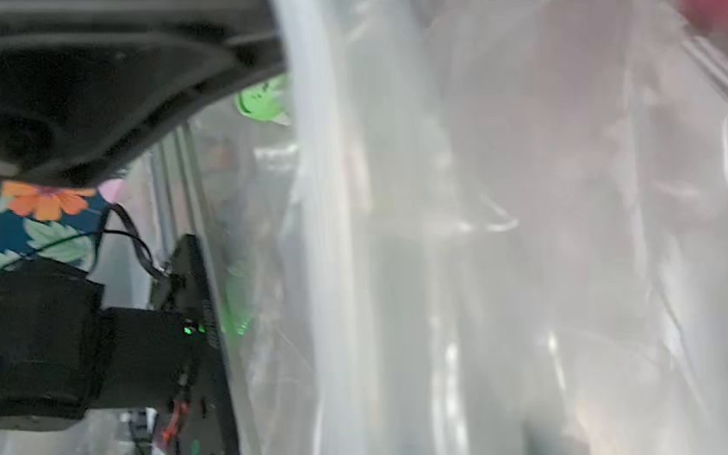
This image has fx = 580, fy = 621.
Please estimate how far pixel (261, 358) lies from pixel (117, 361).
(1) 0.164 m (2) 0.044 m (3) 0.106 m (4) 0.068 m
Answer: 3
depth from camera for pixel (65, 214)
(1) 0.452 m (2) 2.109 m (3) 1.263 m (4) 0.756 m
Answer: 4
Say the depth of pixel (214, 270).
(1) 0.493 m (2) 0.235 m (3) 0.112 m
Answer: 1
